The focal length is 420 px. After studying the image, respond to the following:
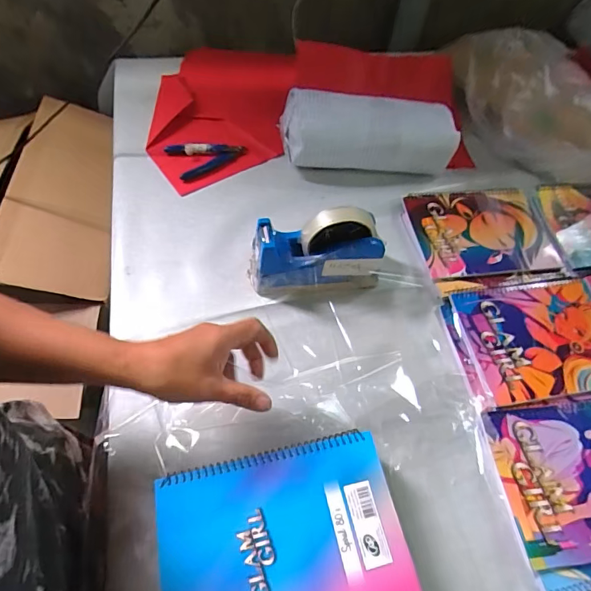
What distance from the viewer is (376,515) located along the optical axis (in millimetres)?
359

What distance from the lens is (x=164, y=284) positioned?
0.527 metres

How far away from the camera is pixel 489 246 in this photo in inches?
22.89

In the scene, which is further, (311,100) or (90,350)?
(311,100)

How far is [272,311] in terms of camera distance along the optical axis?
0.521m

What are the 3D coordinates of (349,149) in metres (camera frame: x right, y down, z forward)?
(0.080, -0.215, 0.611)

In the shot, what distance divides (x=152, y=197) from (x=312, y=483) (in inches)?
17.43

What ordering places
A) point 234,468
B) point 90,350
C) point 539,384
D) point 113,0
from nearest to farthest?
1. point 90,350
2. point 234,468
3. point 539,384
4. point 113,0

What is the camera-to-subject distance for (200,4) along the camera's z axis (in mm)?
751

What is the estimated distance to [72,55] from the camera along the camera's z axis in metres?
0.822

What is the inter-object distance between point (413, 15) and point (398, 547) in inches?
36.87

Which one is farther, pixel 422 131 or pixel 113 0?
pixel 113 0

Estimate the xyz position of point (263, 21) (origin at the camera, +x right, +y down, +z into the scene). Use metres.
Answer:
(-0.068, -0.575, 0.876)

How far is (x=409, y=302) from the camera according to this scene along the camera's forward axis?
0.541m

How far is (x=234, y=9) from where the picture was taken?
80.1 centimetres

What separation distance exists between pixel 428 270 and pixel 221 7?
631mm

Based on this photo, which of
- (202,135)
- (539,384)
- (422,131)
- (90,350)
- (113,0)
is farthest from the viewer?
(113,0)

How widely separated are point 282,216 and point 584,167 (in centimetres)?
44.0

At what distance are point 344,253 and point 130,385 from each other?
10.82 inches

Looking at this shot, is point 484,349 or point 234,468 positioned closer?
point 234,468

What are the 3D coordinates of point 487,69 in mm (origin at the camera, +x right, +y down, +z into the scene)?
(303, -357, 657)

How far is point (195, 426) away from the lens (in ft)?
1.434

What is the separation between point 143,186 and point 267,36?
56.6 cm
